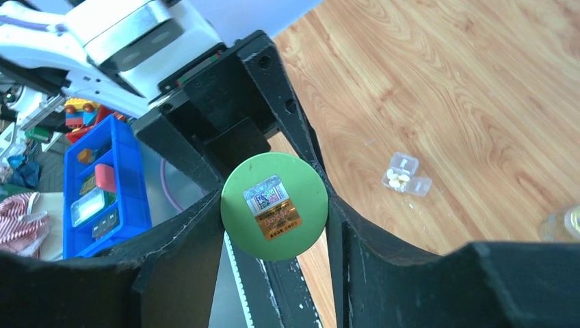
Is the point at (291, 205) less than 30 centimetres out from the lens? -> Yep.
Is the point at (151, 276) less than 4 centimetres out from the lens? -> Nope.
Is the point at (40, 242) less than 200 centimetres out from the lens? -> Yep.
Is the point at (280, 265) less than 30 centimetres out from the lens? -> Nope.
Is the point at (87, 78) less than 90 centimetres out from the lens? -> Yep.
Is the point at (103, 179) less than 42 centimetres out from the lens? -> Nope.
